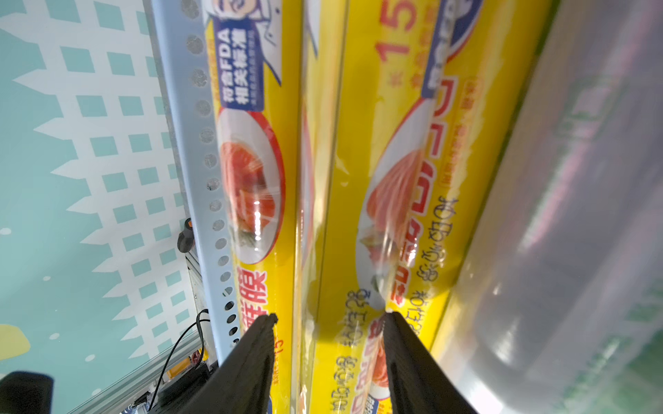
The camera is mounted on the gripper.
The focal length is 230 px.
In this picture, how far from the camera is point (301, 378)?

In this image, the depth of point (301, 378) is roughly 110 mm.

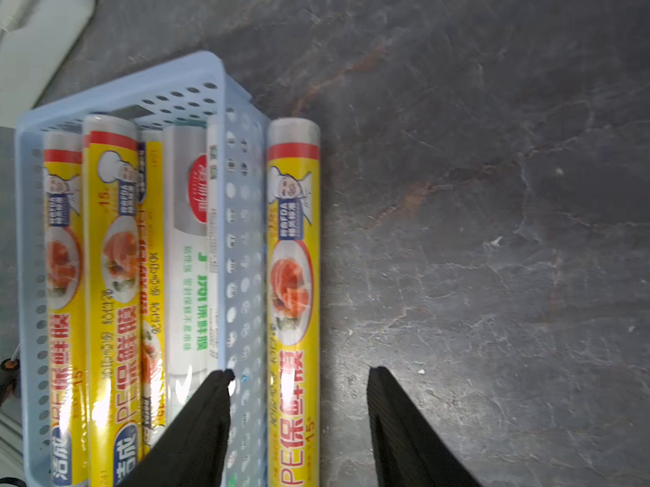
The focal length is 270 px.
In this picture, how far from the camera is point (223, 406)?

In this image, the depth of point (223, 406) is roughly 85 mm.

